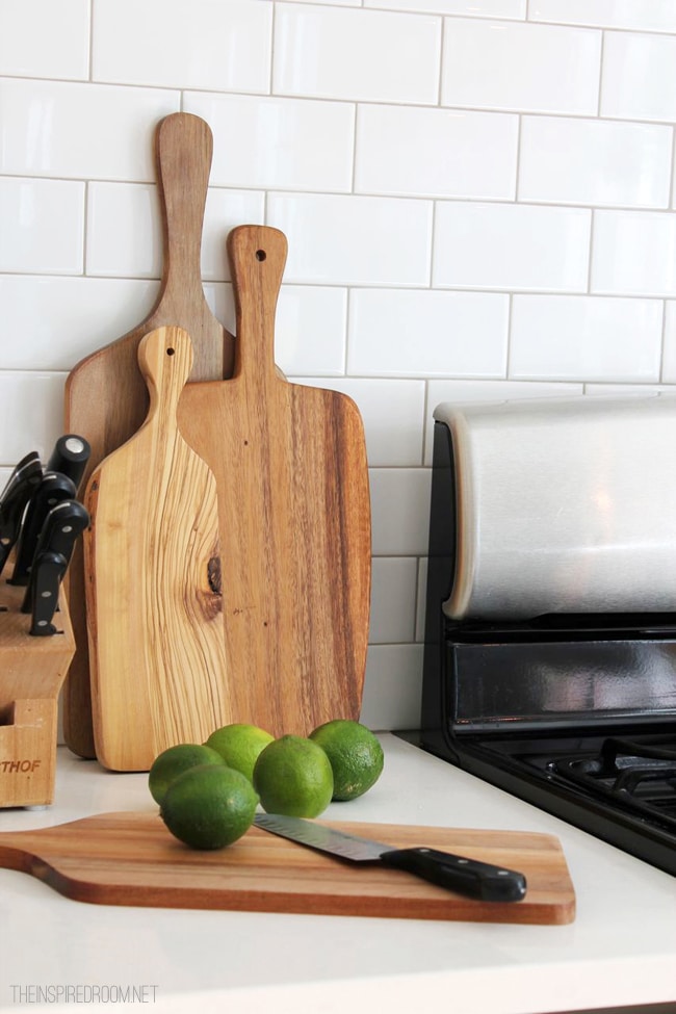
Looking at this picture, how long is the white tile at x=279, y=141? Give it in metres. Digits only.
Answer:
0.14
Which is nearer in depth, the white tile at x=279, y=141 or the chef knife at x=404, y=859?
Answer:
chef knife
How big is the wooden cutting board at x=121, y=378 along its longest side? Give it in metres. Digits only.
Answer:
0.52
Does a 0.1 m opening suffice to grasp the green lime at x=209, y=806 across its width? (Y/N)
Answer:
Y
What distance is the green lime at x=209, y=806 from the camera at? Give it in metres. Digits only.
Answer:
1.16
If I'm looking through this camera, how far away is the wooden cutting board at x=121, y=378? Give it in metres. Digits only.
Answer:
1.48
